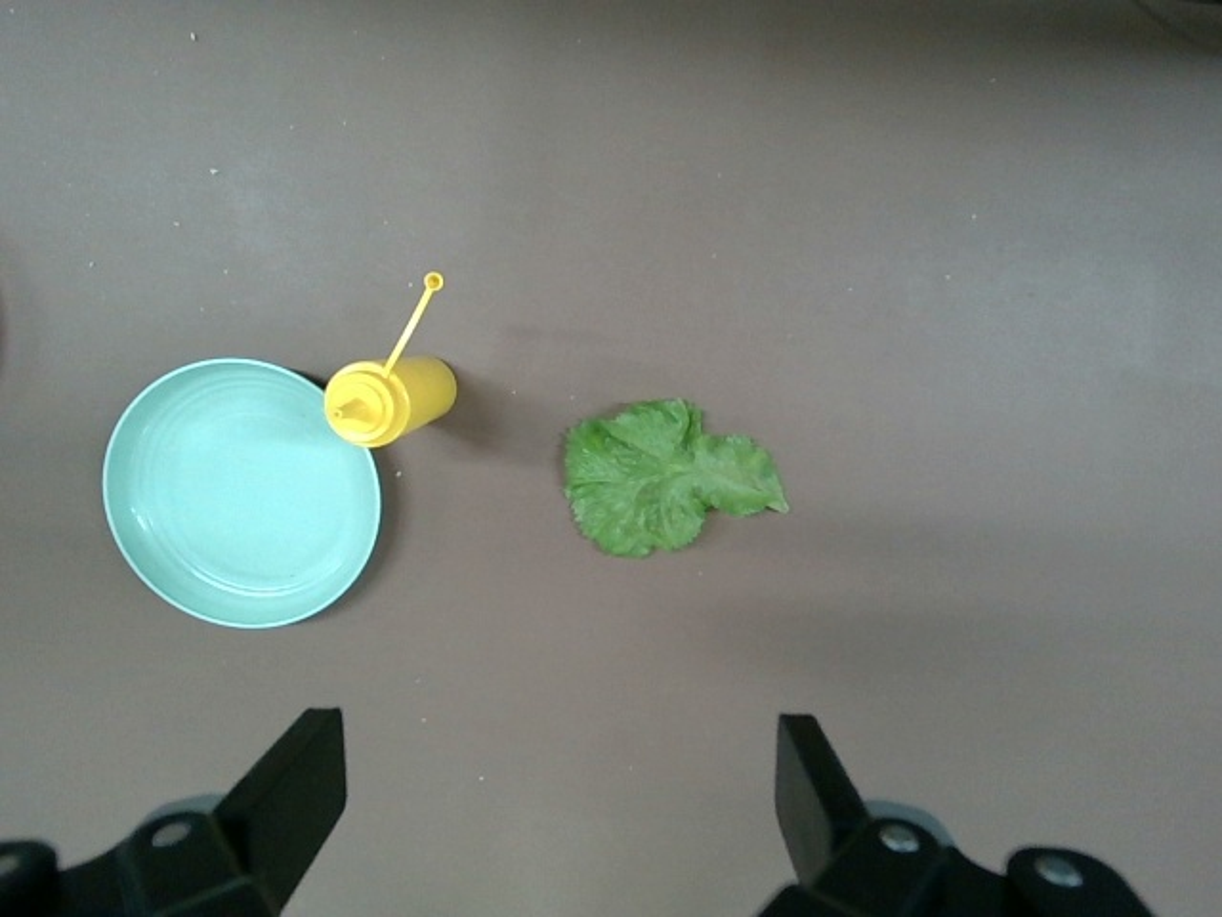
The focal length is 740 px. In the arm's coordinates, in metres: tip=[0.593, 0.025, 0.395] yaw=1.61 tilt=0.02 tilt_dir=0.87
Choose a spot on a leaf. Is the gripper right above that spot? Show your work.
Leaf: pixel (646, 472)
Going straight down, the gripper lands at: (588, 476)
Gap right in the picture ≈ 0.043 m
Gap up in the picture ≈ 0.001 m
Picture right, in the arm's axes = (cos(yaw), sin(yaw)) = (cos(1.61), sin(1.61)) = (-0.039, 0.999)
Picture up, in the arm's axes = (-sin(yaw), cos(yaw)) = (-0.999, -0.039)
Move = gap right × picture right + gap up × picture up = 0.043 × (-0.039, 0.999) + 0.001 × (-0.999, -0.039) = (-0.003, 0.043) m
Goal = tip + move = (0.593, 0.025) + (-0.003, 0.043) = (0.590, 0.068) m
Length of the move = √((-0.003)² + 0.043²) = 0.043 m
Lined up (within 0.02 m)? 0.043 ≥ 0.02, so no
